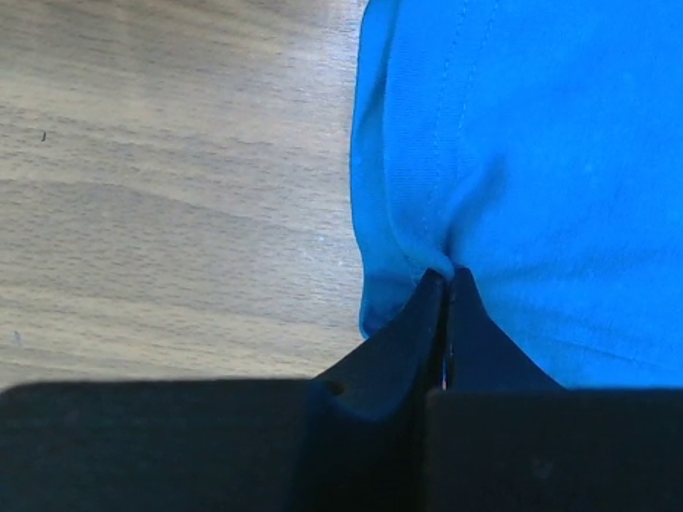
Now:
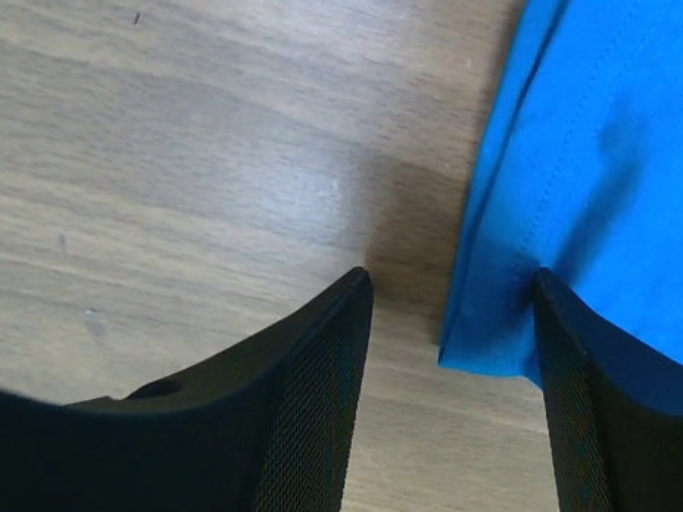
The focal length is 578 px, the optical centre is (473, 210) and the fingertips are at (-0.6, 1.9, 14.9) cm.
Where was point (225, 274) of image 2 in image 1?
[158, 350]
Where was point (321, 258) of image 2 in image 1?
[243, 326]
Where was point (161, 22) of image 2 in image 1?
[64, 137]
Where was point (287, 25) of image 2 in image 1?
[167, 123]
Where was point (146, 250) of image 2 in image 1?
[87, 337]
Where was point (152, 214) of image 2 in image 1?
[86, 303]
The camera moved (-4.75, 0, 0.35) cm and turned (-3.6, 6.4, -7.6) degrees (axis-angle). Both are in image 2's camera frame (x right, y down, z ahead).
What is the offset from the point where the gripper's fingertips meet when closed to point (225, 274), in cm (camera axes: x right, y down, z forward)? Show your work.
Match in image 1: (158, 350)
Lens distortion: small
Corrected for the turn = (158, 350) rotated by (3.6, -6.4, 7.6) degrees = (58, 271)
Shift in x = 58 - 225 = -167 px
Pixels from centre = 58 - 473 = -415 px
Depth = (focal length * move right - pixels from centre * move ahead) / shift = (578 * (-4.75) - (-415) * 0.35) / (-167) = (-2745.5 - (-145.25)) / (-167) = -2600.25 / (-167) = 15.6 cm
Right of the camera = (x - centre x) * depth / focal length = (225 - 473) * 15.6 / 578 = -6.7 cm
Down from the camera = (y - centre y) * depth / focal length = (274 - 210) * 15.6 / 578 = 1.7 cm
Offset = (right, down, depth) - fingertips = (-6.7, 1.7, 15.6) - (-0.6, 1.9, 14.9) = (-6.1, -0.2, 0.7) cm
Between the fingers? no
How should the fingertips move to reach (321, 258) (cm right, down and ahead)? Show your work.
Match in image 1: (243, 326)
Lens distortion: small
Corrected for the turn = (243, 326) rotated by (3.6, -6.4, 7.6) degrees = (155, 257)
Shift in x = 155 - 321 = -166 px
Pixels from centre = 155 - 473 = -318 px
Depth = (focal length * move right - pixels from centre * move ahead) / shift = (578 * (-4.75) - (-318) * 0.35) / (-166) = (-2745.5 - (-111.3)) / (-166) = -2634.2 / (-166) = 15.9 cm
Right of the camera = (x - centre x) * depth / focal length = (321 - 473) * 15.9 / 578 = -4.2 cm
Down from the camera = (y - centre y) * depth / focal length = (258 - 210) * 15.9 / 578 = 1.3 cm
Offset = (right, down, depth) - fingertips = (-4.2, 1.3, 15.9) - (-0.6, 1.9, 14.9) = (-3.6, -0.6, 1.0) cm
Between the fingers? maybe
